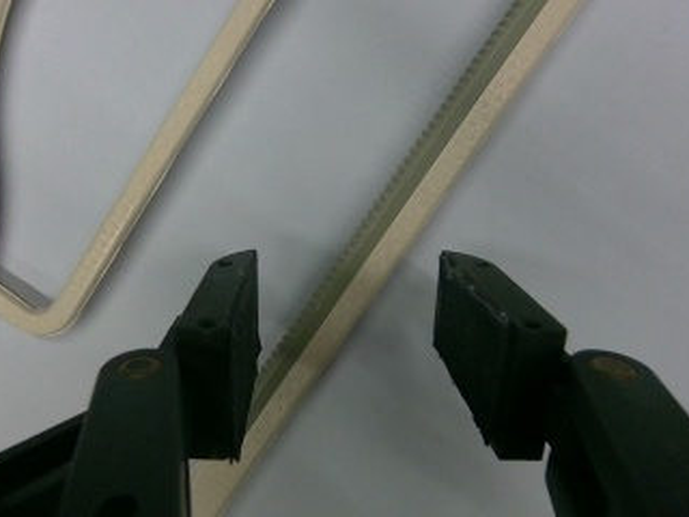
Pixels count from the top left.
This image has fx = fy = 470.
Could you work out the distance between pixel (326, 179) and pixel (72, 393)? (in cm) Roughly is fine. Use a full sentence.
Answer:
The segment joining pixel (326, 179) and pixel (72, 393) has a length of 8 cm.
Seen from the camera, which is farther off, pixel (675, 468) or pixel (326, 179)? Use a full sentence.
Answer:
Of the two, pixel (675, 468) and pixel (326, 179), the farther is pixel (326, 179).
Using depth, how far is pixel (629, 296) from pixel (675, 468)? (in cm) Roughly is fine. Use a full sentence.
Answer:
Measured point to point, pixel (629, 296) and pixel (675, 468) are 8 cm apart.
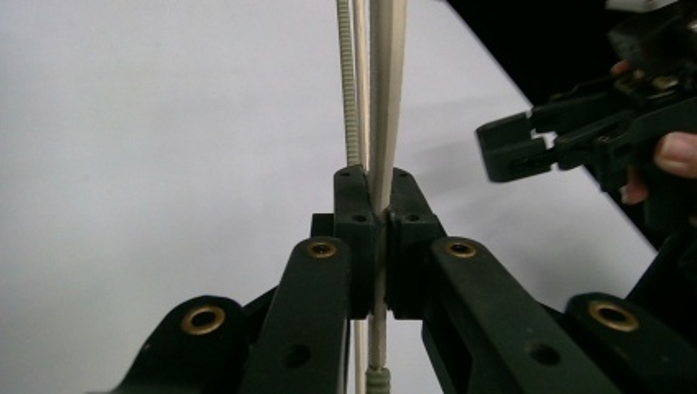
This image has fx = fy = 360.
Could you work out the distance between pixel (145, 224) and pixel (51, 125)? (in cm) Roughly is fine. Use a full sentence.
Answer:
The segment joining pixel (145, 224) and pixel (51, 125) has a length of 9 cm.
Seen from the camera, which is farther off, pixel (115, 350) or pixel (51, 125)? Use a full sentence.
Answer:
Of the two, pixel (115, 350) and pixel (51, 125), the farther is pixel (51, 125).
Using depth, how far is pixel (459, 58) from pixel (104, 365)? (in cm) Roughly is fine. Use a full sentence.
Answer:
Measured point to point, pixel (459, 58) and pixel (104, 365) are 51 cm apart.
